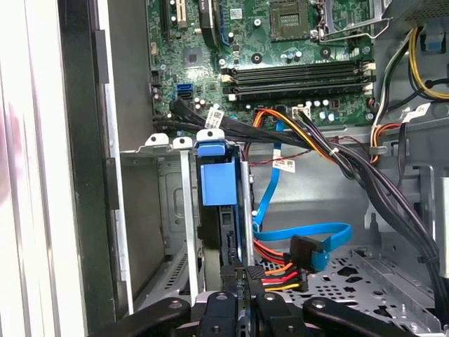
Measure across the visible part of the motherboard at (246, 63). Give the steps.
Physical size: about 24.3 cm
Edge pixels: (150, 63), (374, 63)
Apparent size = 374 - 150 = 224 px
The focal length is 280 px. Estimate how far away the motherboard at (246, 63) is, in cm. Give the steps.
Depth = focal length * physical size / apparent size = 280 * 24.3 / 224 = 30.4 cm
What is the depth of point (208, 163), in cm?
17.7
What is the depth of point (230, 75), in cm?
30.1
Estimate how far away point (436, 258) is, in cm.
19.0
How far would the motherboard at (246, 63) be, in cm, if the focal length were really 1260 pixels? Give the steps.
Depth = focal length * physical size / apparent size = 1260 * 24.3 / 224 = 136.7 cm
